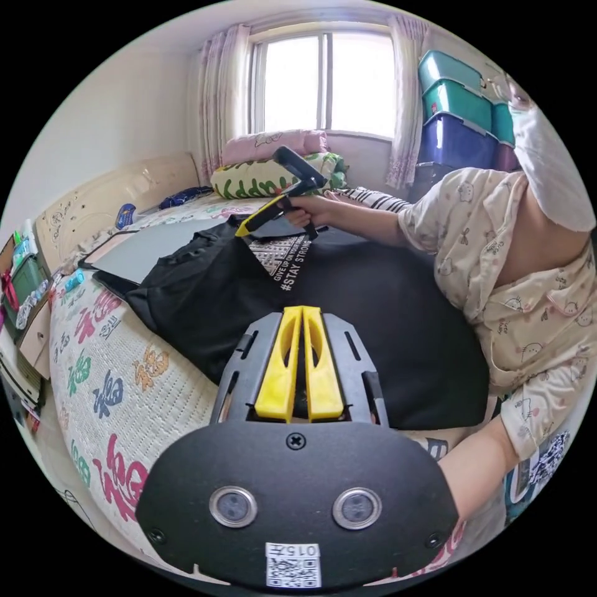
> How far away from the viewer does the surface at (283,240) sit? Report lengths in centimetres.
approximately 64.6 centimetres
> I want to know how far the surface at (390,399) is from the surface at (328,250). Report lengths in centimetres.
approximately 50.1 centimetres
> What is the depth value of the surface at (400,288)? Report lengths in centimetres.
approximately 45.6 centimetres
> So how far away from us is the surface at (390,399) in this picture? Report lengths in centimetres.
approximately 24.8 centimetres
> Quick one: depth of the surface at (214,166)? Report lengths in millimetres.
approximately 2051 millimetres
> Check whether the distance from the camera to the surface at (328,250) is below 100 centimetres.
yes
